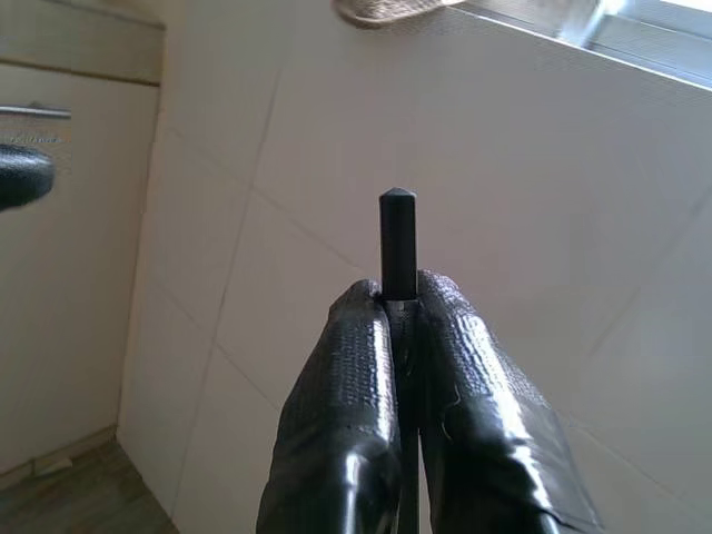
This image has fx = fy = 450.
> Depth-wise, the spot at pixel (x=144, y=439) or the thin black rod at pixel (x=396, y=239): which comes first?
Going with the thin black rod at pixel (x=396, y=239).
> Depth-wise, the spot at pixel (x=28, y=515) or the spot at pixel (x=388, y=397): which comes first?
Going with the spot at pixel (x=388, y=397).
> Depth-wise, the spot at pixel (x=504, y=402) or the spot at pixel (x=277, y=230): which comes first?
Going with the spot at pixel (x=504, y=402).
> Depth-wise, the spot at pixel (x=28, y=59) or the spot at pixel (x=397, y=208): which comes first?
Going with the spot at pixel (x=397, y=208).
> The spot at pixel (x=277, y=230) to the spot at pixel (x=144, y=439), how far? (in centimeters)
Roughly 62.7 cm in a straight line.
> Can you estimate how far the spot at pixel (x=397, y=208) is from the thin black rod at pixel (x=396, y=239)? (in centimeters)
Roughly 0.6 cm.
